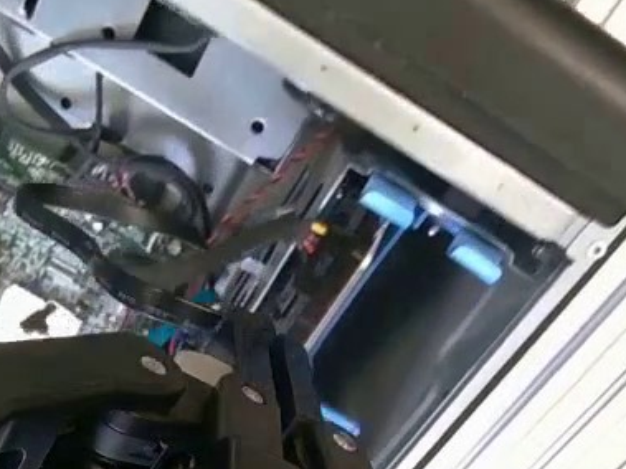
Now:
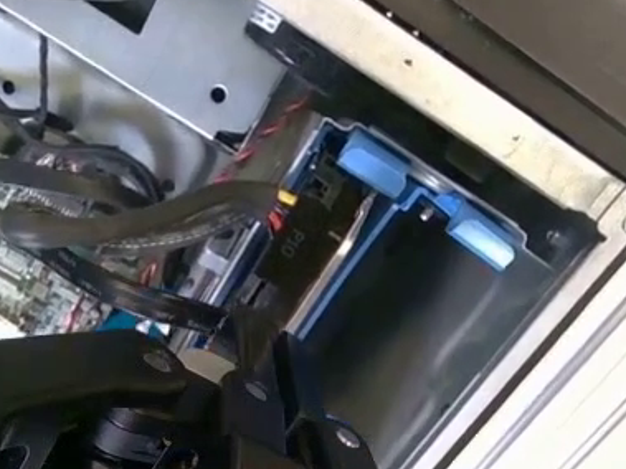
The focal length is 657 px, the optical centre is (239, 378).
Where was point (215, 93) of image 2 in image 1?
[255, 125]
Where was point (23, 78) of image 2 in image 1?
[78, 95]
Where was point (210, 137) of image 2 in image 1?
[251, 162]
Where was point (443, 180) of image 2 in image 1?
[444, 212]
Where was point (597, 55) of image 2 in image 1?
[564, 122]
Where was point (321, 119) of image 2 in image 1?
[345, 163]
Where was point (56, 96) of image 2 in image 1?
[108, 111]
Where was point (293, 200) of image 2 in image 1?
[323, 230]
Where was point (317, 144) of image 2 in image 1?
[343, 182]
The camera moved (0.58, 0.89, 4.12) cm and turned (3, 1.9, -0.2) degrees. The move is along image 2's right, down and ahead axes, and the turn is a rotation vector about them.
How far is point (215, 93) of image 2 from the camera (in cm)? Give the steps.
Same point in image 1: (255, 125)
Lens distortion: small
Corrected for the turn = (255, 125) rotated by (-3, -1.9, 0.2) degrees = (234, 164)
Shift in y = 164 - 93 = 71 px
Pixels from centre = 164 - 378 = -214 px
Depth = (focal length * move down - pixels from centre * move ahead) / shift = (657 * 0.89 - (-214) * 4.12) / 71 = (584.73 - (-881.68)) / 71 = 1466.41 / 71 = 20.7 cm
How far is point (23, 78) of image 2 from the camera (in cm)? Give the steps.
Same point in image 1: (78, 95)
Lens distortion: small
Corrected for the turn = (78, 95) rotated by (-3, -1.9, 0.2) degrees = (59, 132)
Shift in y = 132 - 78 = 54 px
Pixels from centre = 132 - 378 = -246 px
Depth = (focal length * move down - pixels from centre * move ahead) / shift = (657 * 0.89 - (-246) * 4.12) / 54 = (584.73 - (-1013.52)) / 54 = 1598.25 / 54 = 29.6 cm
